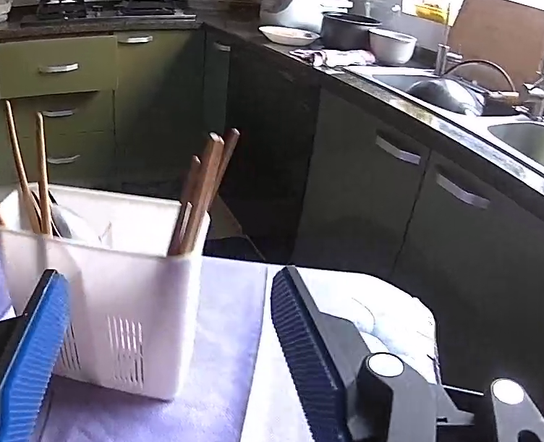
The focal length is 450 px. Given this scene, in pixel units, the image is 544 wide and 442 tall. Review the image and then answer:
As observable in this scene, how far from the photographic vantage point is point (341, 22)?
1317 millimetres

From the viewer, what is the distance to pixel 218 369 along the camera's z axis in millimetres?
384

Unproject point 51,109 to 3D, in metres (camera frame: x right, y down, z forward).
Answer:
(-0.908, -0.460, 1.645)

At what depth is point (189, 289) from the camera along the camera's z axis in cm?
27.6

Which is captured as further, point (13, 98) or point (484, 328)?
point (13, 98)

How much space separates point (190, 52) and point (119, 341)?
170.6 centimetres

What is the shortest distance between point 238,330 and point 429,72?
3.758ft

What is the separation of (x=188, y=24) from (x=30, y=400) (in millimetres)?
1874

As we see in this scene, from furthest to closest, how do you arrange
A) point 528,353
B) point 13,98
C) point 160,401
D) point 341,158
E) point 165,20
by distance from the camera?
point 165,20
point 13,98
point 341,158
point 528,353
point 160,401

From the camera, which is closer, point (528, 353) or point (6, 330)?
point (6, 330)

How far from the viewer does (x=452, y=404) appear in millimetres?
82

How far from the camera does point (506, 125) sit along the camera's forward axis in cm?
90.3

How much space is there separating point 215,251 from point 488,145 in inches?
45.02

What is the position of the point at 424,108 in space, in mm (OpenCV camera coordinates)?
(338, -228, 905)

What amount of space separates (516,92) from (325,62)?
538mm

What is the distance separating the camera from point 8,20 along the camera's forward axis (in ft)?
5.10

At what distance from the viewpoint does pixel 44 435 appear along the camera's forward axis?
28.6 cm

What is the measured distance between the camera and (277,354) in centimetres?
40.9

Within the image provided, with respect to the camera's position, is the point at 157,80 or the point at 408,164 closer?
the point at 408,164

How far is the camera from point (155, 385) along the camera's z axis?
1.086 feet

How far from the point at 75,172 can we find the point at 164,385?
1.77 m

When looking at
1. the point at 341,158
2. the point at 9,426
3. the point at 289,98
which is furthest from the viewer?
the point at 289,98

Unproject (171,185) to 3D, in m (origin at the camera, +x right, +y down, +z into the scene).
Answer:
(-0.473, -0.167, 2.068)
